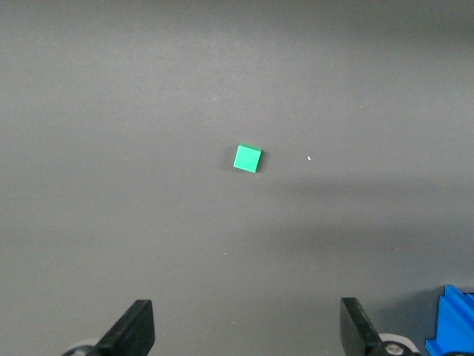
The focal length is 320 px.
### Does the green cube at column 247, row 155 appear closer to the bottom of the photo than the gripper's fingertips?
no

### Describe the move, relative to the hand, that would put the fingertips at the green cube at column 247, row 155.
0.9 inches to the left; 3.9 inches up; 13.9 inches forward

